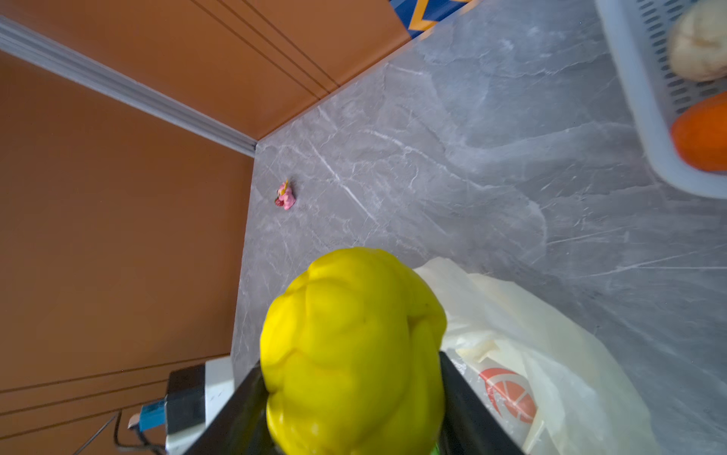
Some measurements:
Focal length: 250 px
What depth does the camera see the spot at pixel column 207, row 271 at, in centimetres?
73.4 centimetres

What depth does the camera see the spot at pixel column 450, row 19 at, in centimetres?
44.9 centimetres

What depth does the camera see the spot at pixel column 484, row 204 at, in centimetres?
35.0 centimetres

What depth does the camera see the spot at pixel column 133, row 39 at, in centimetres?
53.8 centimetres

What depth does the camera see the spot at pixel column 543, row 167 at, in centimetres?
31.4 centimetres

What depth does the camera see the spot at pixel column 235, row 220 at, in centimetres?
81.3 centimetres

